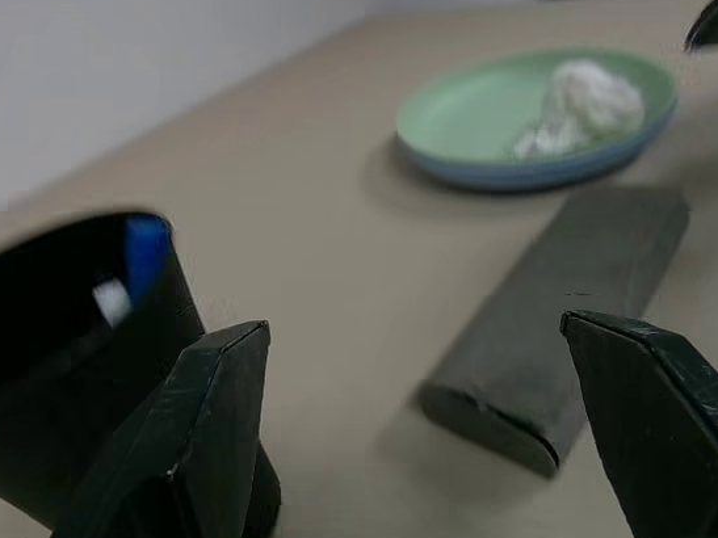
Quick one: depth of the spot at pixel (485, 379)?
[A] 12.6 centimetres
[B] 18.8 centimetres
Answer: [B] 18.8 centimetres
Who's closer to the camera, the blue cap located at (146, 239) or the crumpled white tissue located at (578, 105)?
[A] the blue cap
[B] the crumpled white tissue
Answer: [A] the blue cap
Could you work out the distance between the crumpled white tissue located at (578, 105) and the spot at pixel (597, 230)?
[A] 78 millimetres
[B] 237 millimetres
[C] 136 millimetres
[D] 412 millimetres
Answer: [C] 136 millimetres
